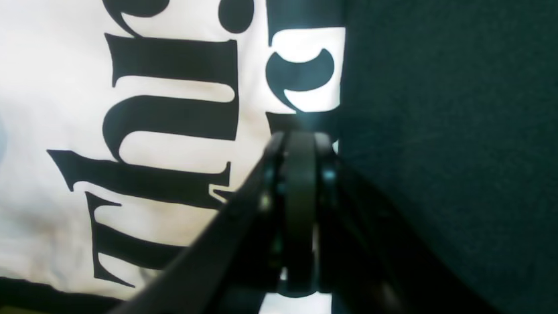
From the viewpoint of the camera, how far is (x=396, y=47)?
0.149 meters

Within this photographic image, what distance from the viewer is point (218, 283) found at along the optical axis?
0.064m

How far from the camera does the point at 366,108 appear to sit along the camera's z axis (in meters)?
0.159

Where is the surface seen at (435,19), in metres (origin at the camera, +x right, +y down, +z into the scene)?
(0.061, -0.053, 0.143)

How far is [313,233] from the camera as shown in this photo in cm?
9.3

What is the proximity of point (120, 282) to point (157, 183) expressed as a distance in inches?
2.71

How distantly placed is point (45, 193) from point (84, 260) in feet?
0.139

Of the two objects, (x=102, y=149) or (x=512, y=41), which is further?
(x=102, y=149)

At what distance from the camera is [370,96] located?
0.157 metres

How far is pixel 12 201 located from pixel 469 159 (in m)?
0.238

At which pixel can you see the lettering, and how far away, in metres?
(175, 60), 0.170 metres

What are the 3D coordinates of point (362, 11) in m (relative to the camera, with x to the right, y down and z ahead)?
(0.033, -0.057, 0.149)

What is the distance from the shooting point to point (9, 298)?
0.241 meters

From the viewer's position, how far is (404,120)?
15.6 cm

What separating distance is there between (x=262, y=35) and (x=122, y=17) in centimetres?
6.2

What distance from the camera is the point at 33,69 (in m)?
0.186
